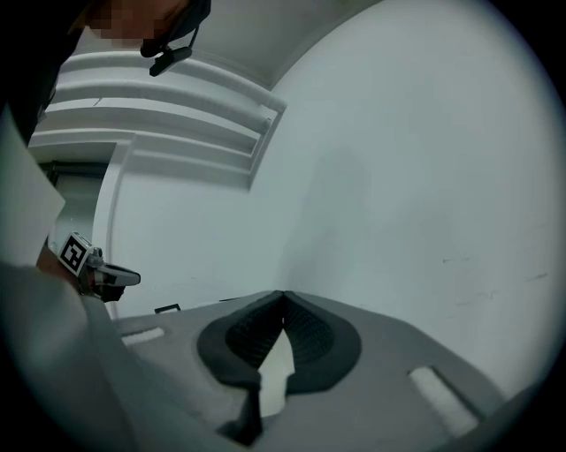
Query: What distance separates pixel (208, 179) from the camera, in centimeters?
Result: 87.7 centimeters.
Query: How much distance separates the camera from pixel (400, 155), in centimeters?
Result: 26.8 centimeters.
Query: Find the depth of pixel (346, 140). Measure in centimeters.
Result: 40.1 centimeters.
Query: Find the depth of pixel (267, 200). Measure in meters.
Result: 0.801 meters.
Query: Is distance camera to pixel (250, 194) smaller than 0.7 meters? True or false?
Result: False.
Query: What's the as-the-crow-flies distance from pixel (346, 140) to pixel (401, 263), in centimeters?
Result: 42.6 centimeters.
